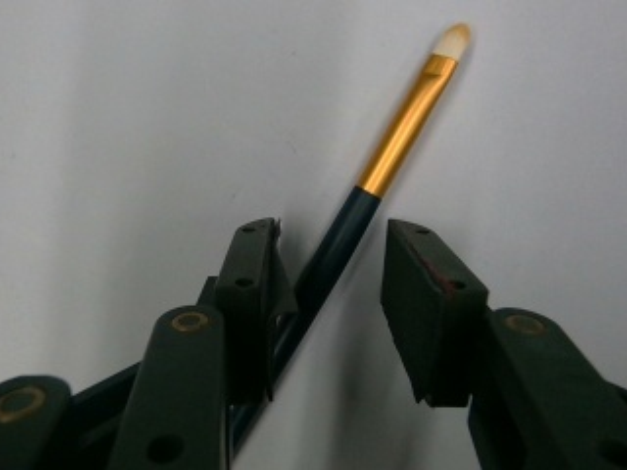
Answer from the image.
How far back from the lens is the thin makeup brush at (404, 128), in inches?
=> 4.0 in
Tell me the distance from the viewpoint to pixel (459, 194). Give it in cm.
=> 10.6 cm
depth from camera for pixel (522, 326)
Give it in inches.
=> 2.6 in
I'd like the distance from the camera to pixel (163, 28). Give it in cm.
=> 10.8 cm
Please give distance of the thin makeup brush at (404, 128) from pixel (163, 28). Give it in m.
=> 0.067 m
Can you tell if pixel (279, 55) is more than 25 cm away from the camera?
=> no
